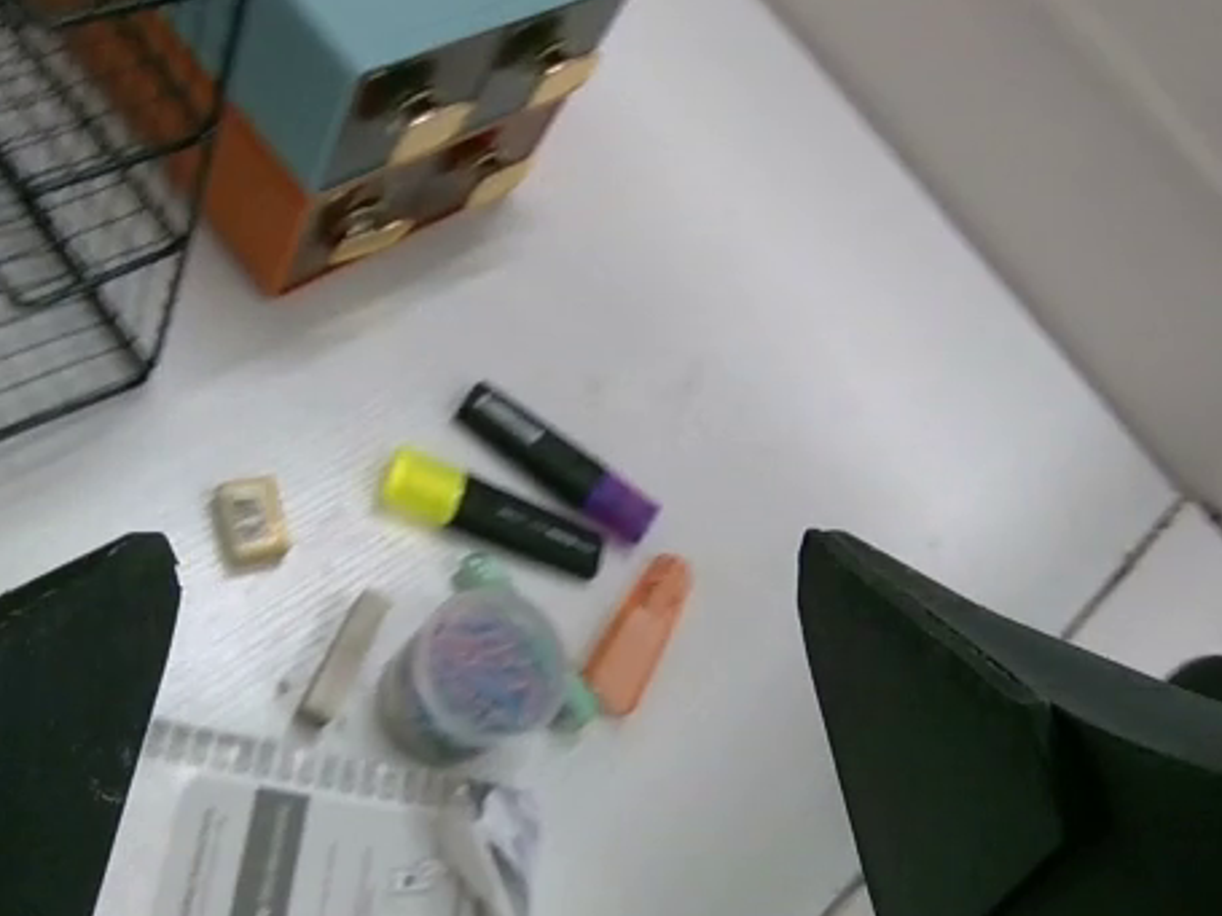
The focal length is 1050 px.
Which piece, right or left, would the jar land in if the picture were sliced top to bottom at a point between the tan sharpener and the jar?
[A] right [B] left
A
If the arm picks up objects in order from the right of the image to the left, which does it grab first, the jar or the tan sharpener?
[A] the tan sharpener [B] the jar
B
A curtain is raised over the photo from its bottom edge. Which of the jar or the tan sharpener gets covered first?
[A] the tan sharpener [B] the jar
B
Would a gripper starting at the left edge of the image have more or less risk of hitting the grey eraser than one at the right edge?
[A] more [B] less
A
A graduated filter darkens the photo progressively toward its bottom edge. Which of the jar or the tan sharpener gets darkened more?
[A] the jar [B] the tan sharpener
A
